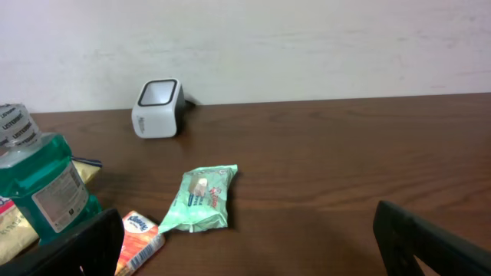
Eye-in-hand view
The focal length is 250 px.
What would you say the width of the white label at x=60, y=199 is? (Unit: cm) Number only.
5.2
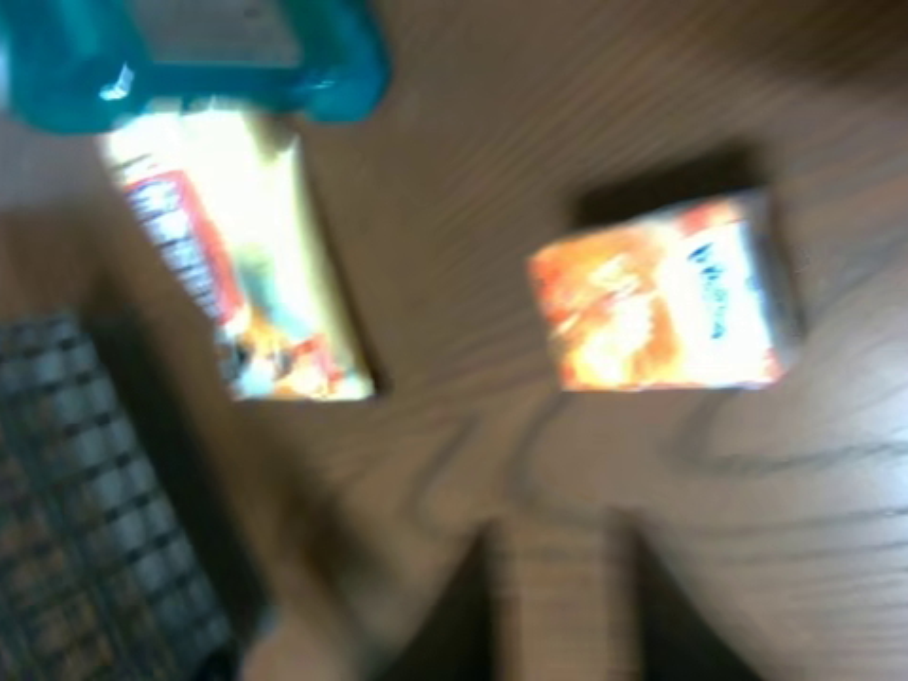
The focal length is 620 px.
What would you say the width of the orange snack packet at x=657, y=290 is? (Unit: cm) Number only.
5.2
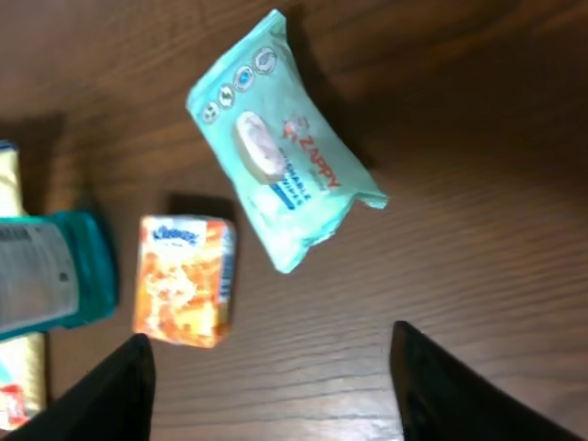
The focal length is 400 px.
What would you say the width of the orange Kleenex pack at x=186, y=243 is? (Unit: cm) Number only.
5.7
